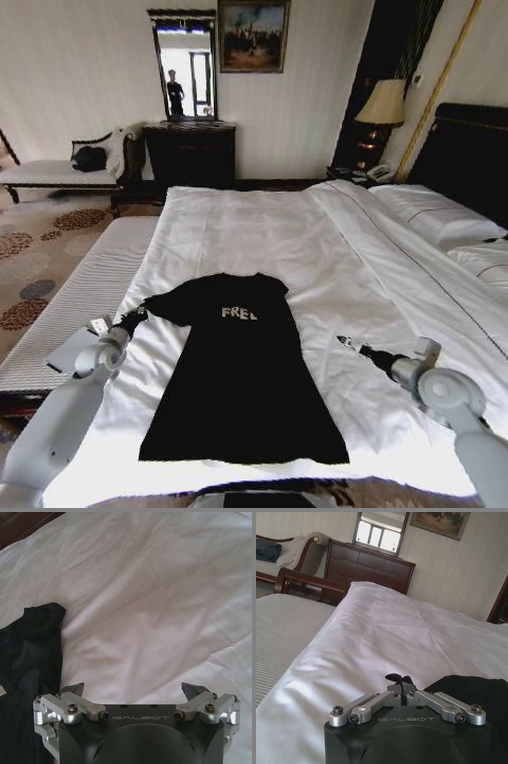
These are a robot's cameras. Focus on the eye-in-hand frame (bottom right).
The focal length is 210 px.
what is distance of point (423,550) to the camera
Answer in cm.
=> 315.9 centimeters
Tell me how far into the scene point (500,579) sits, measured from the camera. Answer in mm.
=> 3315 millimeters
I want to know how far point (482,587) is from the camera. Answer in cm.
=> 336.4 centimeters
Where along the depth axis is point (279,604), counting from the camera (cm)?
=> 110.3 centimeters
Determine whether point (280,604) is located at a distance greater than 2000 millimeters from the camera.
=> no
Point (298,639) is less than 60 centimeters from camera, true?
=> no
